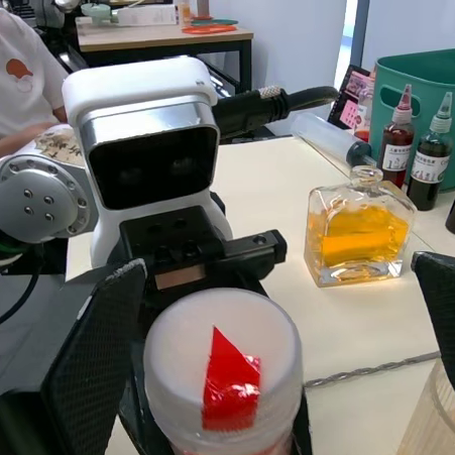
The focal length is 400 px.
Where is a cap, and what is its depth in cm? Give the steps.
Pixel: (221, 371)
Opposite edges: (146, 377), (302, 370)
Size in the image = sqrt((302 - 146)^2 + (377 - 370)^2) = 156 px
Physical size: about 3.7 cm
Distance from the camera = focal length * physical size / size in the image = 400 * 3.7 / 156 = 9.5 cm
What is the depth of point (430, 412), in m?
0.199
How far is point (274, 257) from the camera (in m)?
0.158
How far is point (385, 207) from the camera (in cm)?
37.1
